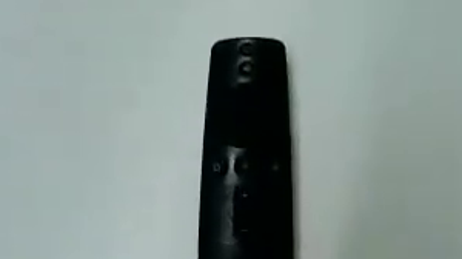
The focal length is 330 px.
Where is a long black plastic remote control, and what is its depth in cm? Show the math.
Pixel: (247, 190)
Edges: (200, 208), (293, 208)
Size in the image = 293 − 200 = 93 px
Physical size ≈ 3.5 cm
Depth = focal length × physical size / size in the image = 330 × 3.5 / 93 = 12.4 cm
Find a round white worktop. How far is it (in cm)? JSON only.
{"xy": [436, 50], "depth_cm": 17.1}
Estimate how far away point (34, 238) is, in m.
0.140
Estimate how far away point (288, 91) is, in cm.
15.3
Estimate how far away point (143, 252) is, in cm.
13.7
